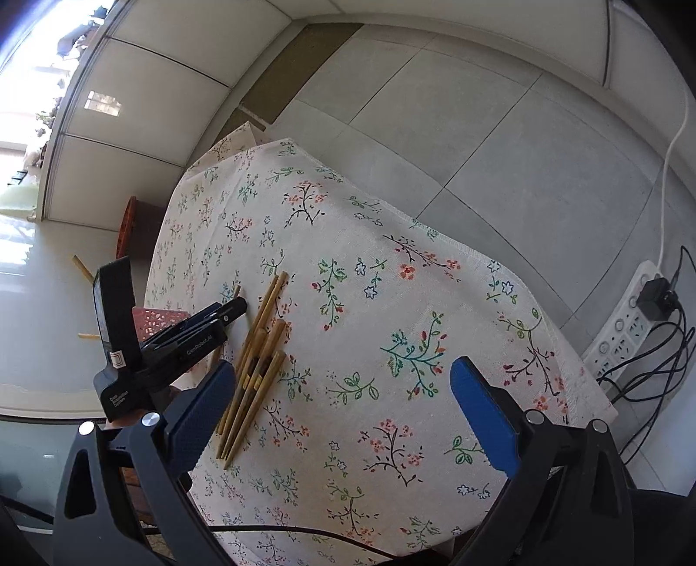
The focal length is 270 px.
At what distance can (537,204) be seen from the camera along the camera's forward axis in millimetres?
324

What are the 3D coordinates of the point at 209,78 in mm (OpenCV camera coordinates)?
(-528, -828, 715)

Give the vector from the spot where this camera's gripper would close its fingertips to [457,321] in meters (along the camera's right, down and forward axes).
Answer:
(0.066, -0.016, 0.019)

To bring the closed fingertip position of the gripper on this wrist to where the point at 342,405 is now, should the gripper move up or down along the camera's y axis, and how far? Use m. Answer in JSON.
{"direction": "down", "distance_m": 0.053}

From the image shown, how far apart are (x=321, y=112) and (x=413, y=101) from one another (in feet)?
0.881

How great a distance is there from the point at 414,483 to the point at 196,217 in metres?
0.445

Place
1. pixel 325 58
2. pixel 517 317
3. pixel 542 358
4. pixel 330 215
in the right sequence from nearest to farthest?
pixel 542 358 → pixel 517 317 → pixel 330 215 → pixel 325 58

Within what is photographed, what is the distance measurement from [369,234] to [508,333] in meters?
0.117

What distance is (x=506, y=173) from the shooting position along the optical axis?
354 mm

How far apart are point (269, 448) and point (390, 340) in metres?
0.182

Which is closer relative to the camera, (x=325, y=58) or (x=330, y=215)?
(x=330, y=215)

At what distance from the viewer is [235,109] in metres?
0.907

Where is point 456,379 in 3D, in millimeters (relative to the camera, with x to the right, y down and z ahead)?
(49, 39, 104)

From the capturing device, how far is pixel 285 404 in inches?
8.84

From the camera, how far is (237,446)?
0.268 m

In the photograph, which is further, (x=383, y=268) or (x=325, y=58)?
(x=325, y=58)

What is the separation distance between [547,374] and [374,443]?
127mm

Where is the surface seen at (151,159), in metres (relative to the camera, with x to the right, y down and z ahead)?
(-0.810, -0.540, 0.819)

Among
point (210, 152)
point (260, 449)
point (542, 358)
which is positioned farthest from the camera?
point (210, 152)

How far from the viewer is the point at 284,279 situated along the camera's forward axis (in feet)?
0.772

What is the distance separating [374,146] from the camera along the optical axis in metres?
0.505

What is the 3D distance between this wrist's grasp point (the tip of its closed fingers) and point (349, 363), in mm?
63

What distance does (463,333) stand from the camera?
0.476 feet

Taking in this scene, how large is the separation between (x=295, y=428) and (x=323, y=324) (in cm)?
10.4

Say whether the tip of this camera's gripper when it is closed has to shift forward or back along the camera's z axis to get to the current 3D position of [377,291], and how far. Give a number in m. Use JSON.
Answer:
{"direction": "forward", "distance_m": 0.052}

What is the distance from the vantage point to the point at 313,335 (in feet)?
0.691

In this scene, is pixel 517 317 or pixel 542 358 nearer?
pixel 542 358
